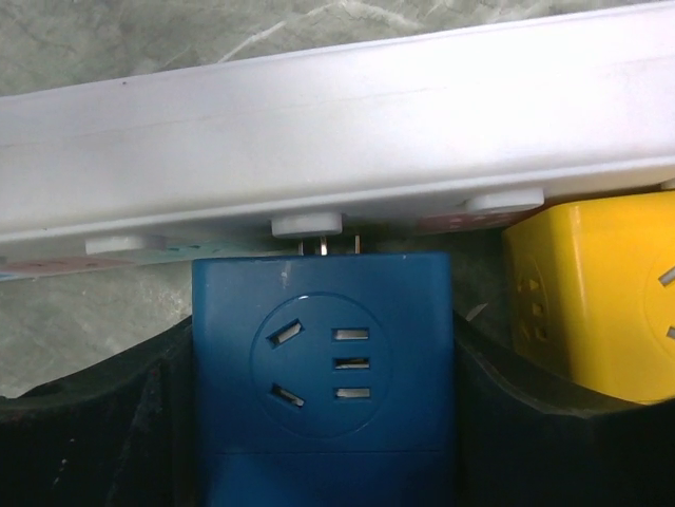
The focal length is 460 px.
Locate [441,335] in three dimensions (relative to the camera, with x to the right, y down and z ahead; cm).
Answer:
(2.3, 1.8, 10.0)

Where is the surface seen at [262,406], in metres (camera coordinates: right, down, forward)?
(-0.016, 0.033, 0.100)

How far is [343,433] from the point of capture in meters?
0.099

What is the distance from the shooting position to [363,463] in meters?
0.099

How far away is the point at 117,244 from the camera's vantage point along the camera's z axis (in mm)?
94

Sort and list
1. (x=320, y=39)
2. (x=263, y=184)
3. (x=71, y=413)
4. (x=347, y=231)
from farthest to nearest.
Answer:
(x=320, y=39), (x=347, y=231), (x=263, y=184), (x=71, y=413)

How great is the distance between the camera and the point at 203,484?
0.333 ft

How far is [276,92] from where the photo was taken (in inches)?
3.35

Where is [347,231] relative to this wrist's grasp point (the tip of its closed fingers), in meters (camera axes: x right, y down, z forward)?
(0.005, -0.024, -0.028)

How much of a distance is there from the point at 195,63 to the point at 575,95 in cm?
13.4

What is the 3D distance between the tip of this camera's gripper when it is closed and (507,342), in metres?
0.064

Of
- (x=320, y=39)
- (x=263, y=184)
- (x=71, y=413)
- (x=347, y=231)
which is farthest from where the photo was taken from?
(x=320, y=39)

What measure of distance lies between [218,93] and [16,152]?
42 millimetres

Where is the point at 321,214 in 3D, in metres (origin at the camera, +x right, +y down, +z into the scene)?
(-0.003, -0.008, 0.091)

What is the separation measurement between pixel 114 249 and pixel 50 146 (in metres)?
0.023

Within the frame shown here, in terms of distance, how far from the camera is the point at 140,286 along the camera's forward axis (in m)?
0.172

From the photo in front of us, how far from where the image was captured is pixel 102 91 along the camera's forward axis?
8.8 cm

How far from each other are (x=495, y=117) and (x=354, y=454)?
2.93 inches

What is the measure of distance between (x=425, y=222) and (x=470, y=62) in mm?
44

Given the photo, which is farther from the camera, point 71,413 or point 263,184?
point 263,184

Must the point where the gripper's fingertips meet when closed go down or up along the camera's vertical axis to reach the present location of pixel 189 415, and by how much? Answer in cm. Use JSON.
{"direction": "down", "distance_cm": 1.9}

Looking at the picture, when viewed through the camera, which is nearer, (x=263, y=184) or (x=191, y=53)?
(x=263, y=184)

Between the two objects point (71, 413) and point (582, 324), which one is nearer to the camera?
point (71, 413)

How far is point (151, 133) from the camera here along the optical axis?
8.7 centimetres

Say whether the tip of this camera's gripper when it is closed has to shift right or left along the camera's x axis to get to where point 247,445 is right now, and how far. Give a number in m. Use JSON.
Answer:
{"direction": "left", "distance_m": 0.018}

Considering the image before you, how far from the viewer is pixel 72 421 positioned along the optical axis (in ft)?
0.201

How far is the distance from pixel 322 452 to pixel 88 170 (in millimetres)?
75
